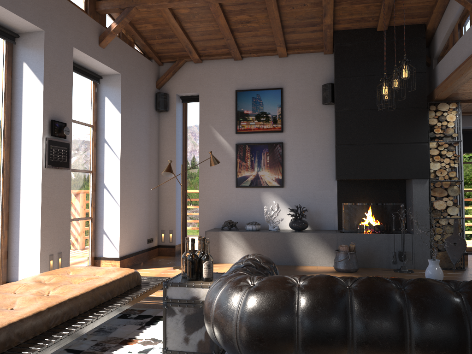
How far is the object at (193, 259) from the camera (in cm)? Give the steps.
Edges: (193, 238), (193, 280)
Actual span ≈ 29.6 cm
Span in the image = 280 - 238 = 42 px
Focal length ≈ 410 px
Depth = focal length · actual span / span in the image = 410 · 29.6 / 42 = 289.0 cm
